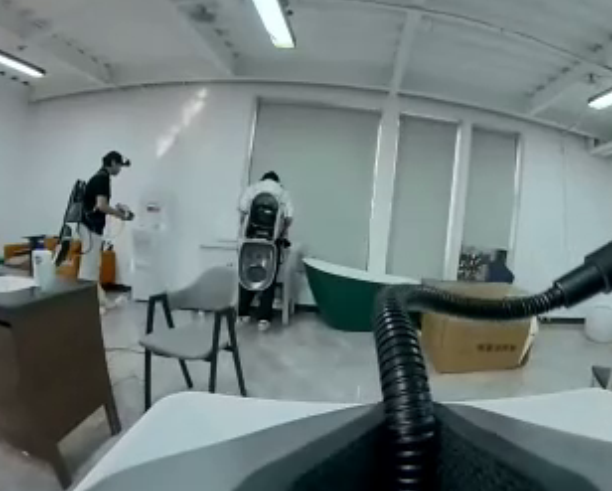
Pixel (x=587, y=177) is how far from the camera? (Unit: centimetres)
296.2
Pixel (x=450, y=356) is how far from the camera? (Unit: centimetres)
204.1
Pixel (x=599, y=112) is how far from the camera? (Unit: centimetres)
233.5
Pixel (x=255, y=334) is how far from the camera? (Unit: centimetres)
285.3
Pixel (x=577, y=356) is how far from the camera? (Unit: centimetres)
204.7
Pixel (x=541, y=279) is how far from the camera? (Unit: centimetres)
315.1
